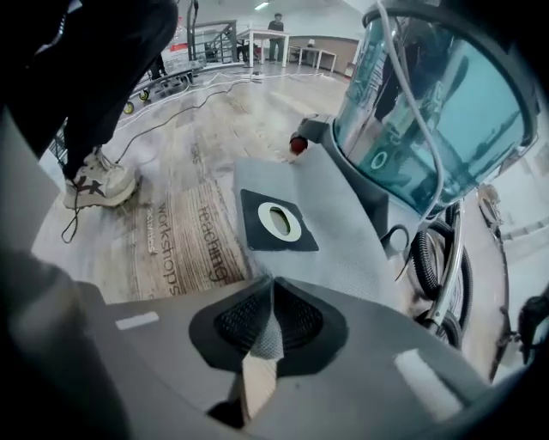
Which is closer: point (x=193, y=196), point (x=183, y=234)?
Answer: point (x=183, y=234)
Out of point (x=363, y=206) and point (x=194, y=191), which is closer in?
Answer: point (x=363, y=206)
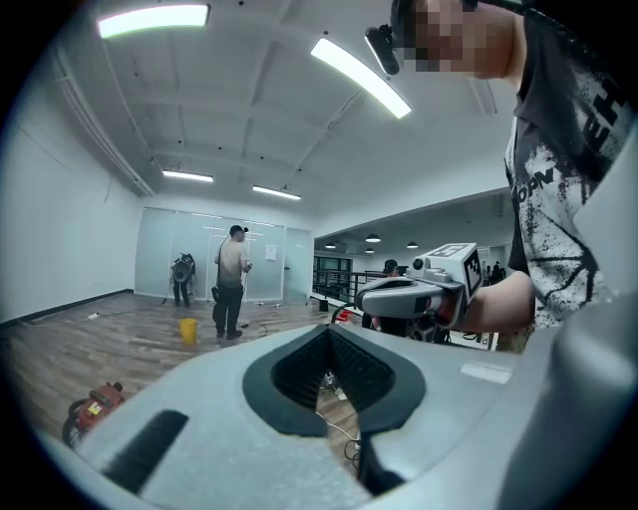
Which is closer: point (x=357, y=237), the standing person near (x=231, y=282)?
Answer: standing person near (x=231, y=282)
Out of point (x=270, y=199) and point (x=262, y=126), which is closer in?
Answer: point (x=262, y=126)
